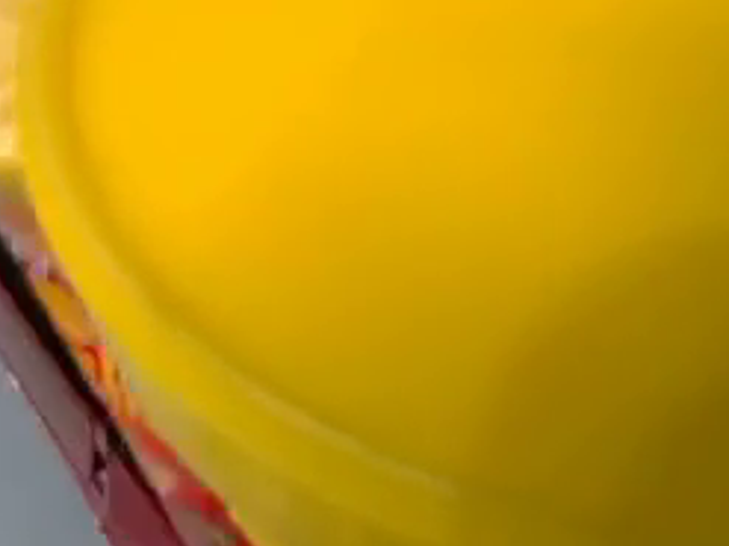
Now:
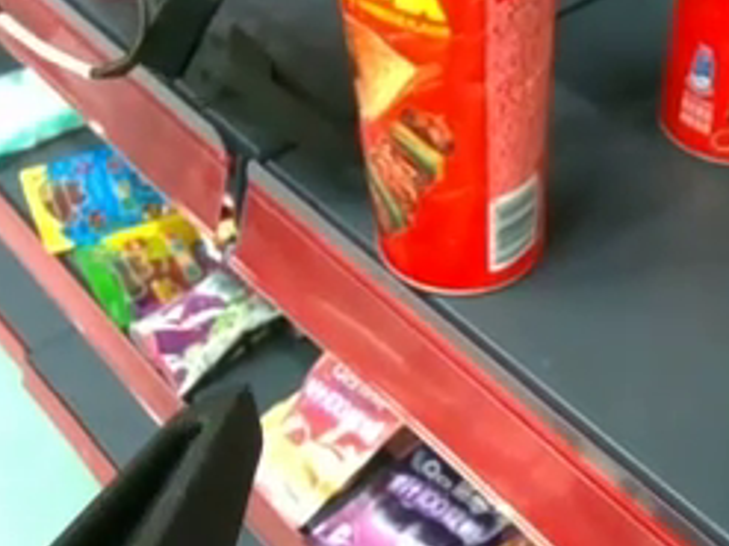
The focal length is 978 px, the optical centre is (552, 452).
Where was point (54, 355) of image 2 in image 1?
hidden
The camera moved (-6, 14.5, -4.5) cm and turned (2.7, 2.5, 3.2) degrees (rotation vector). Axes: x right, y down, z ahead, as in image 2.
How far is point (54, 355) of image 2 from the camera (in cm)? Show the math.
In image 1: hidden, so can't triangulate
Depth ≈ 142.4 cm
